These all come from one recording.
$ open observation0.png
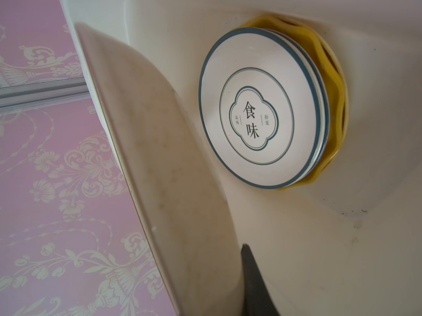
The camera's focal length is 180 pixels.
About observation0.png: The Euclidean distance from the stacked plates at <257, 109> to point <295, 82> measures 5.7 cm.
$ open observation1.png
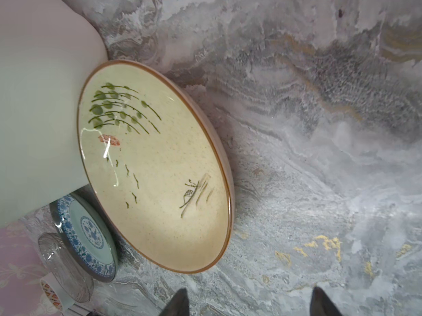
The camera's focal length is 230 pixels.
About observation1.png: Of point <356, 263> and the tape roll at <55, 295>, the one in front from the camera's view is point <356, 263>.
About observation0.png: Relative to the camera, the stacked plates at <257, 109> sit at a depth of 20.7 cm.
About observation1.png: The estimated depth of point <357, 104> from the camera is 12.1 cm.
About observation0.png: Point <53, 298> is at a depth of 43.0 cm.
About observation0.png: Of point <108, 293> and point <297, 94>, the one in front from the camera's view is point <297, 94>.
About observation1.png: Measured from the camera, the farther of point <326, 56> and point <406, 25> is point <326, 56>.
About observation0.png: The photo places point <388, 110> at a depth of 14.7 cm.
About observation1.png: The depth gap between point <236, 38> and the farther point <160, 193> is 9.5 cm.
